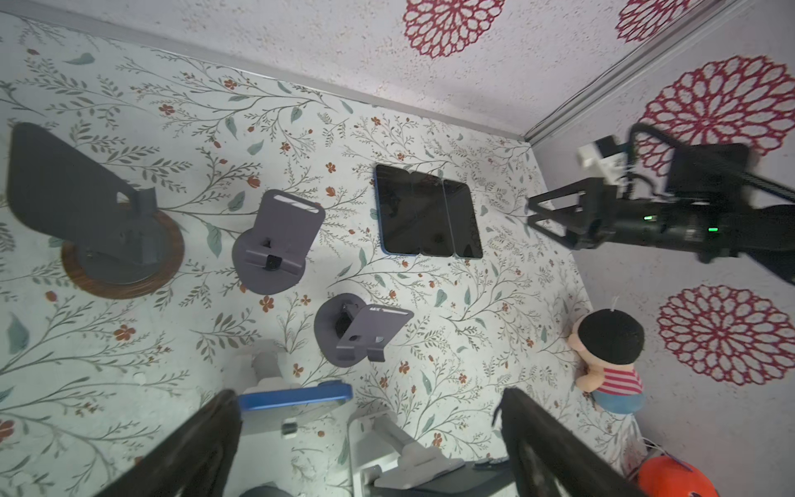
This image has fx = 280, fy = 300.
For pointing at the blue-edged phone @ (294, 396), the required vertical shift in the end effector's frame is down.
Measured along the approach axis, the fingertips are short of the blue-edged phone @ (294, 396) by 0.04 m.
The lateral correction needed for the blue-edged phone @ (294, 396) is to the left.
